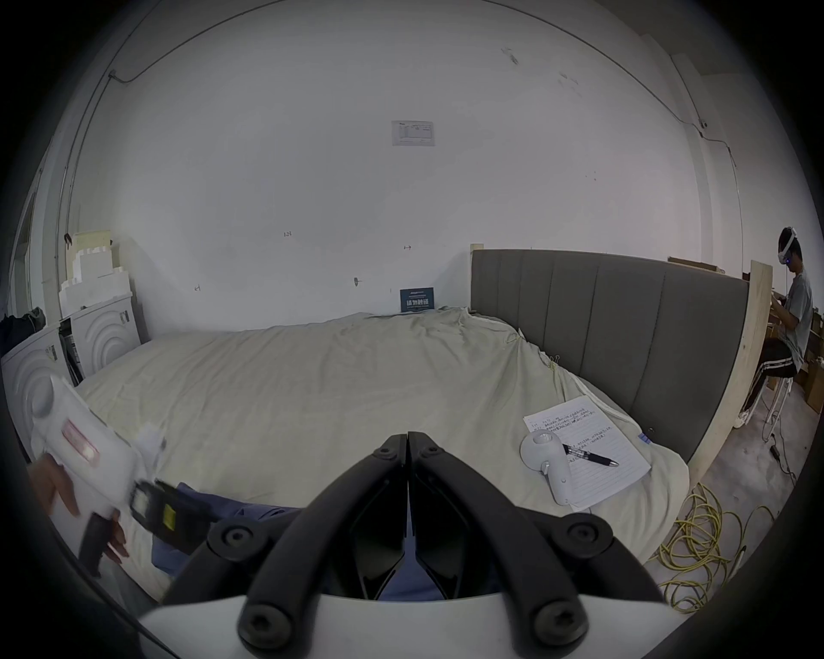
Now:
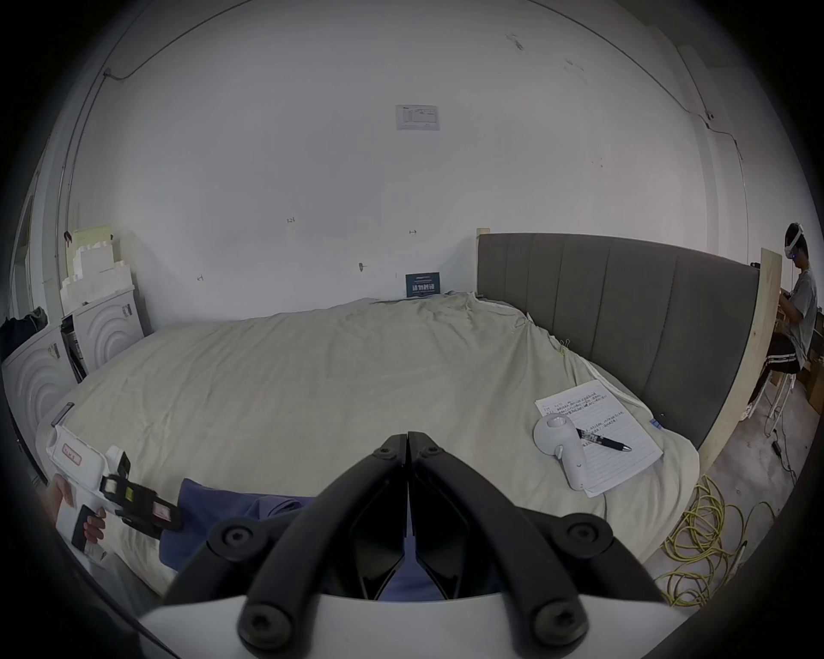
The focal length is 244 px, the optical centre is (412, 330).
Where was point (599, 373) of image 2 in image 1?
[588, 389]
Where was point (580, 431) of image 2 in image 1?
[566, 447]
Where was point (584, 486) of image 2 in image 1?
[569, 501]
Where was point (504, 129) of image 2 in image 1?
[498, 144]
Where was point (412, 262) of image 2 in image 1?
[406, 277]
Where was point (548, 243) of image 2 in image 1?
[539, 260]
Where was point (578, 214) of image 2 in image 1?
[571, 228]
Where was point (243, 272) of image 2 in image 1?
[240, 284]
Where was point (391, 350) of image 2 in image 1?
[383, 366]
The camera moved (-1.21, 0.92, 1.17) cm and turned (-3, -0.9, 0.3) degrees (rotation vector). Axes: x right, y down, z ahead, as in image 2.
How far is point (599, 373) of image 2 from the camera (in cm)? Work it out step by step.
Same point in image 1: (588, 389)
Lens distortion: too large to triangulate
Depth ≈ 39.6 cm
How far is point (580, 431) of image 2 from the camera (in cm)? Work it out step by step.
Same point in image 1: (566, 447)
Lens distortion: too large to triangulate
Depth ≈ 30.8 cm
